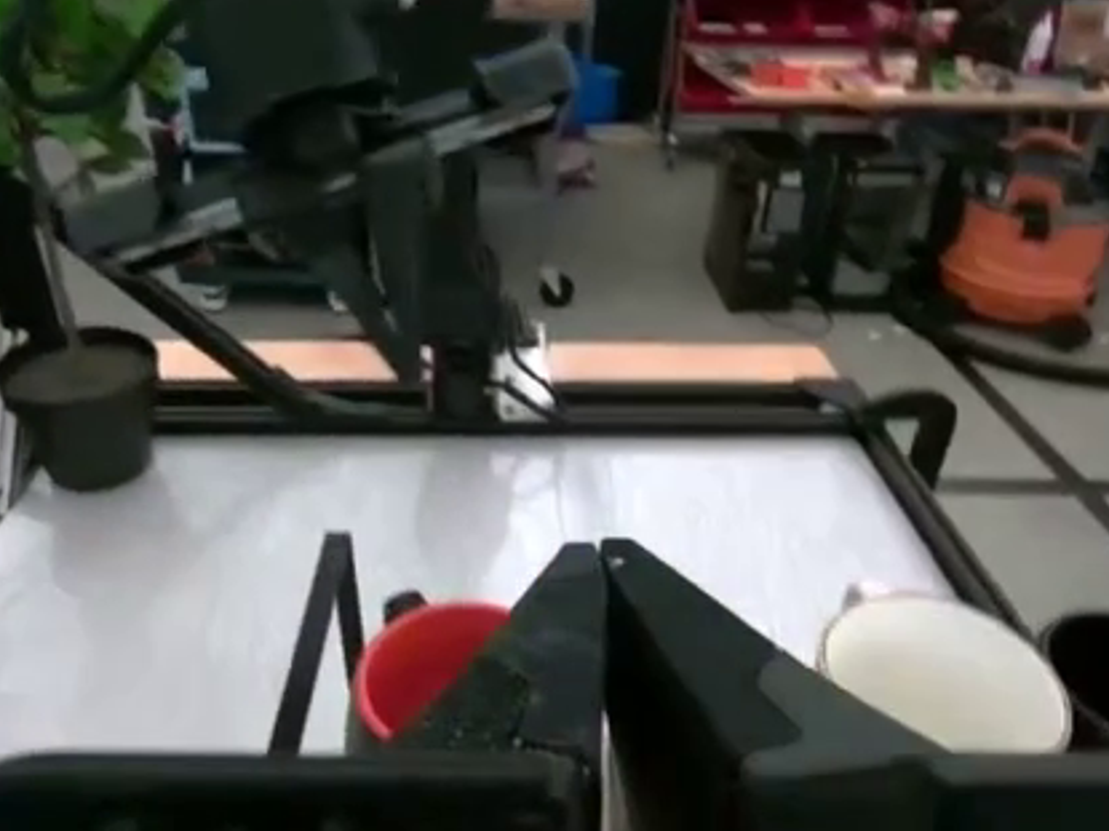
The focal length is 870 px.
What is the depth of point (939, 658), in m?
0.34
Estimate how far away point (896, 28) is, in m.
3.22
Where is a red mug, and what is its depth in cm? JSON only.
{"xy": [436, 634], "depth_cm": 38.2}
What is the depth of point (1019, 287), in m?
2.83
